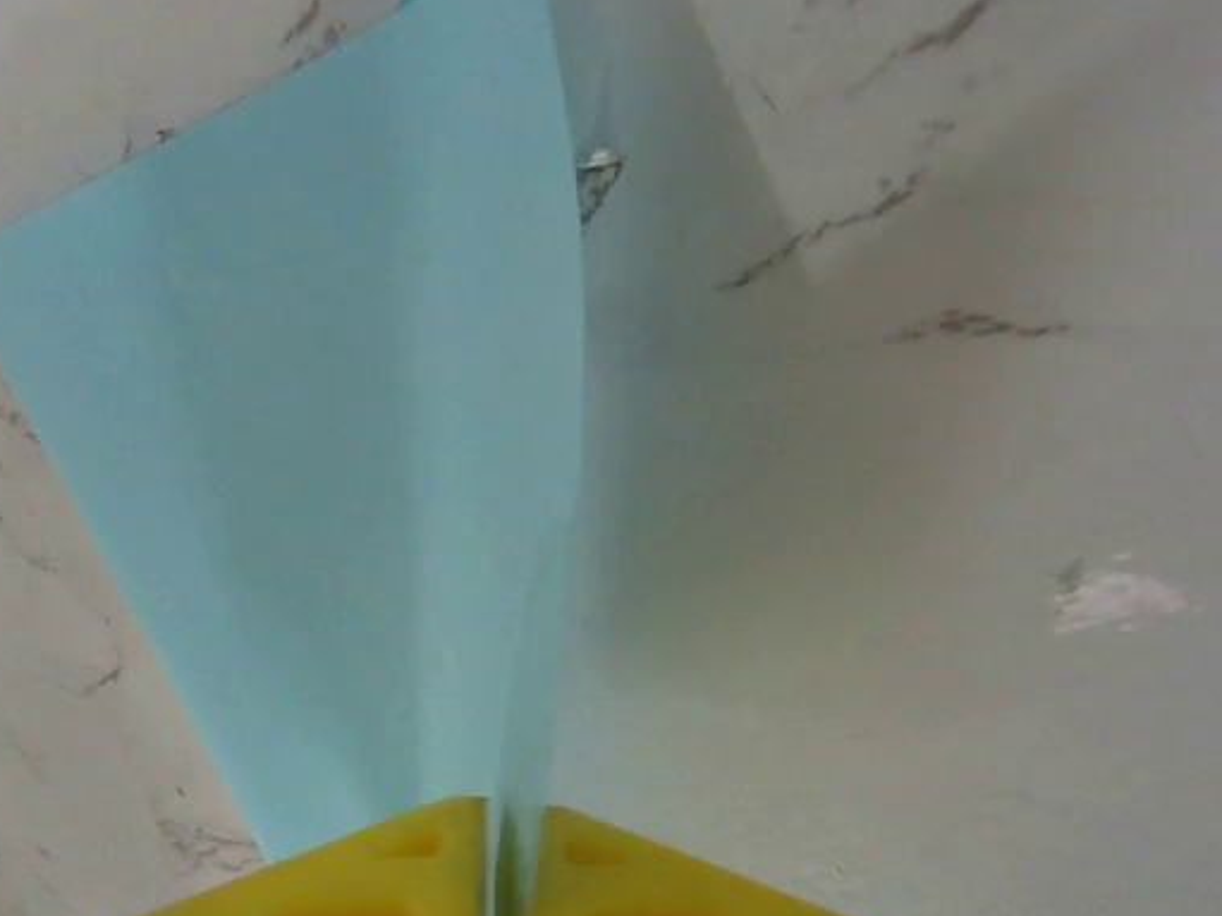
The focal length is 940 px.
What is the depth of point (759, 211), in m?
0.073
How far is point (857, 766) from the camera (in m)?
0.095
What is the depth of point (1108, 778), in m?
0.083
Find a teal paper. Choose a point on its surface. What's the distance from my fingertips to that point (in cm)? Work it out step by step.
Where the fingertips would meet: at (505, 849), depth: about 9.3 cm
Teal paper: at (290, 345), depth: about 10.0 cm
Ahead = object depth - fingertip depth = 10.0 - 9.3 = 0.7 cm
Right of the fingertips: about -2.3 cm
Down from the fingertips: about -5.1 cm
Distance = sqrt(ahead^2 + right^2 + down^2) = sqrt(0.7^2 + (-2.3)^2 + (-5.1)^2) = 5.6 cm
